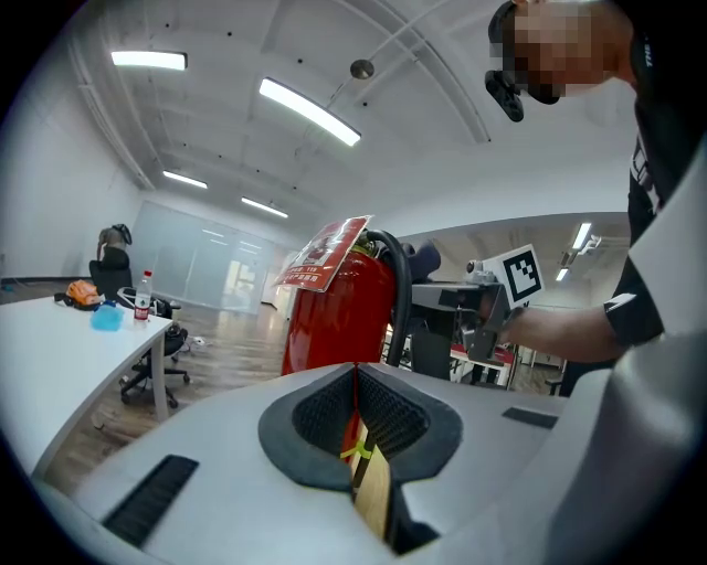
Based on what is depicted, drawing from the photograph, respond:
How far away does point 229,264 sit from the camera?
4.182m

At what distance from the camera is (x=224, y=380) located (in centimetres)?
130.1

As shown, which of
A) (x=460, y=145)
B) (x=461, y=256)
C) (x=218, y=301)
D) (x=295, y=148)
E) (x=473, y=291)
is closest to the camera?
(x=473, y=291)

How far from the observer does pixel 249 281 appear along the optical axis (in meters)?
4.564

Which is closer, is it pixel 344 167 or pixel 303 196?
pixel 344 167

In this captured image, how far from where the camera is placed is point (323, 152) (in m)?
2.826

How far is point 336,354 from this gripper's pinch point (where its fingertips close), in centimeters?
6.6

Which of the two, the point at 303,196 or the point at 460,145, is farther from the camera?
the point at 303,196

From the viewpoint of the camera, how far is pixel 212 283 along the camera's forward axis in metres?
3.876

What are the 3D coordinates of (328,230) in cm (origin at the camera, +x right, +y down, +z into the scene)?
(-3.6, -7.5, 23.2)

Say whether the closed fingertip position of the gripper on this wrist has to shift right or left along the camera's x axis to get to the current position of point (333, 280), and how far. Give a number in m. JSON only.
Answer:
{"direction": "left", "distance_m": 0.030}

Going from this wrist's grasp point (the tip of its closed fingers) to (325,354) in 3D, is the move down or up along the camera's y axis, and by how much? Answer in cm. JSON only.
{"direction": "down", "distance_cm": 2.3}

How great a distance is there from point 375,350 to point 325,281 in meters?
0.096

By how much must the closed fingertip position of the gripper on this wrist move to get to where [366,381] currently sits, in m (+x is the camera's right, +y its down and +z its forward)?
(0.000, 0.010, -0.013)

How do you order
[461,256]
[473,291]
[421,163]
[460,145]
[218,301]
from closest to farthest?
[473,291] < [460,145] < [421,163] < [218,301] < [461,256]

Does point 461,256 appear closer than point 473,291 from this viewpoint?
No

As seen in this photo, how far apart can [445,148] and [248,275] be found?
5599mm

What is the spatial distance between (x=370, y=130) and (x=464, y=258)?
185.50 inches

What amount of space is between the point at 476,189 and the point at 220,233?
5852mm

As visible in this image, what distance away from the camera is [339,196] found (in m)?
4.240

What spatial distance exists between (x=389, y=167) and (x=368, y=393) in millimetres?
3658

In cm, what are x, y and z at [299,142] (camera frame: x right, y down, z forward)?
(-105.5, -272.6, 262.5)

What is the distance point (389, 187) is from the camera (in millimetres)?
2895

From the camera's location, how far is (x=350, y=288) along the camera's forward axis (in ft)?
0.562

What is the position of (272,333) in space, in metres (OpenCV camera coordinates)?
(-1.764, 1.123, 3.322)

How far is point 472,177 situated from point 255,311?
19.469 ft

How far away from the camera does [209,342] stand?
6.327 feet
